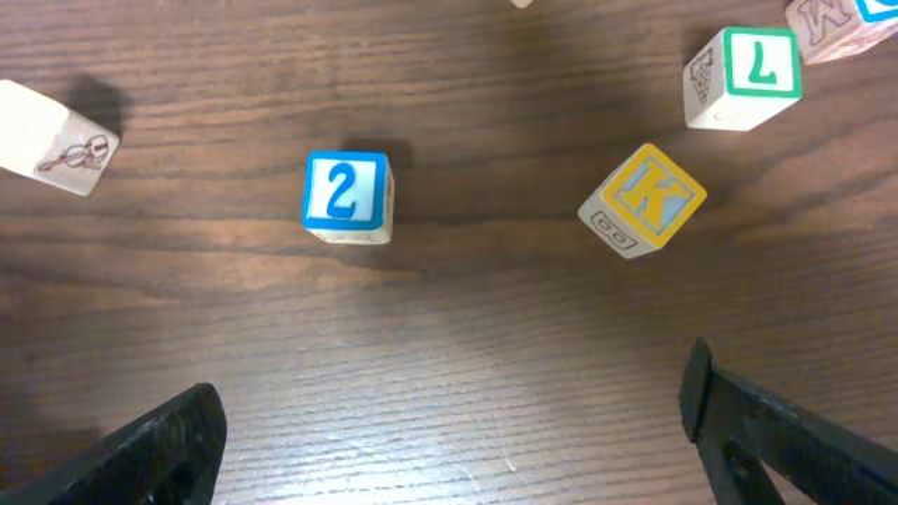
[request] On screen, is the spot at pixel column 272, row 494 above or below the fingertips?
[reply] below
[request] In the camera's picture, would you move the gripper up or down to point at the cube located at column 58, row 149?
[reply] up
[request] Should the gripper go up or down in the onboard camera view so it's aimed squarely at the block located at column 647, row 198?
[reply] up
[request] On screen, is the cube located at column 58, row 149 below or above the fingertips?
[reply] above
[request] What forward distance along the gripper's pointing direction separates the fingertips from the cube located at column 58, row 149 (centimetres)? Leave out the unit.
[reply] 10.1
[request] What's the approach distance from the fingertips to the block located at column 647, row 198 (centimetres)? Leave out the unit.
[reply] 9.0
